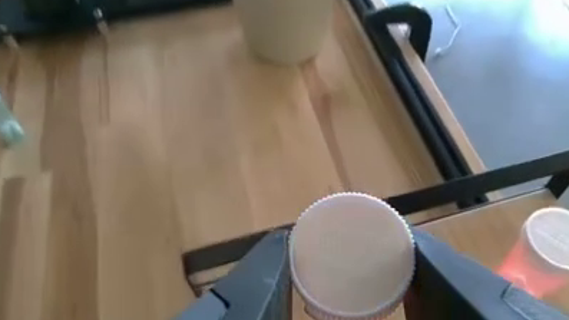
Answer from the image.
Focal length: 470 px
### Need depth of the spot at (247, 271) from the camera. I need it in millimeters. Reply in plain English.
Looking through the camera, the spot at (247, 271) is about 81 mm away.

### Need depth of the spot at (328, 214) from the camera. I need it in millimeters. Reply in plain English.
Looking through the camera, the spot at (328, 214) is about 96 mm away.

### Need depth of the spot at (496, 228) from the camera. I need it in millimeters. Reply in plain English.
Looking through the camera, the spot at (496, 228) is about 243 mm away.

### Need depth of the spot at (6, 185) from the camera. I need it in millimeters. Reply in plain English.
Looking through the camera, the spot at (6, 185) is about 447 mm away.

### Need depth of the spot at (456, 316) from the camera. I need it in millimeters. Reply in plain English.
Looking through the camera, the spot at (456, 316) is about 71 mm away.

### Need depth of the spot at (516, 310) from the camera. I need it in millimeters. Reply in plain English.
Looking through the camera, the spot at (516, 310) is about 65 mm away.

